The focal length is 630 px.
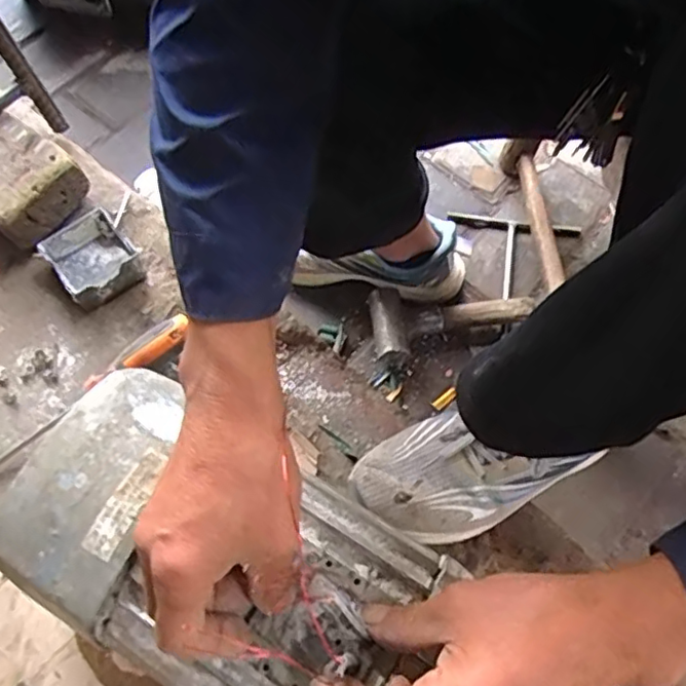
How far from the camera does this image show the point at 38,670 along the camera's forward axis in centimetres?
50.5

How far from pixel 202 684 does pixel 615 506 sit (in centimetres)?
51.1

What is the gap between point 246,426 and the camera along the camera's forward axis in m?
0.297

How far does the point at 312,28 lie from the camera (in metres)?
0.297

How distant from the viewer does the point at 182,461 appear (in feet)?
1.008

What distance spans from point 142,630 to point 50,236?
0.397 metres

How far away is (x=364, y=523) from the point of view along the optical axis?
1.352 ft

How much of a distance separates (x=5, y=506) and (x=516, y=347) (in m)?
0.320

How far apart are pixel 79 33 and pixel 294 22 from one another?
0.882 metres

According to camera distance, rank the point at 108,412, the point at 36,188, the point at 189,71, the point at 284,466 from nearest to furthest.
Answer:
1. the point at 189,71
2. the point at 284,466
3. the point at 108,412
4. the point at 36,188

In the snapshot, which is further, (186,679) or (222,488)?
(186,679)

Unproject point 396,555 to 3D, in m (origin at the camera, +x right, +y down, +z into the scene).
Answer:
(0.035, 0.136, 0.407)

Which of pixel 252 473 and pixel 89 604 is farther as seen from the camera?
pixel 89 604

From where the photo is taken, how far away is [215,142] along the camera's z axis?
27.9 centimetres

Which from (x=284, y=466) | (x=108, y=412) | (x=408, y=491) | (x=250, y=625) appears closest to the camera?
(x=284, y=466)

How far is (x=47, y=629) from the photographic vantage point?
514mm

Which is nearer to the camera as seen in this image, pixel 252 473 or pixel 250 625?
pixel 252 473

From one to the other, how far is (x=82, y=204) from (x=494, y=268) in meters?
0.509

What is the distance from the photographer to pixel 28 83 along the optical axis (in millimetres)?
628

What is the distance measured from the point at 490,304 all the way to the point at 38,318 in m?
0.514

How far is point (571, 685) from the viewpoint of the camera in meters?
0.291

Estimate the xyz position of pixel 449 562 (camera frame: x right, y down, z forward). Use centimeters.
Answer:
(6.8, 14.0, 40.4)

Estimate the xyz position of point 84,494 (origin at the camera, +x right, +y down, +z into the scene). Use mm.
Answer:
(-156, 91, 381)
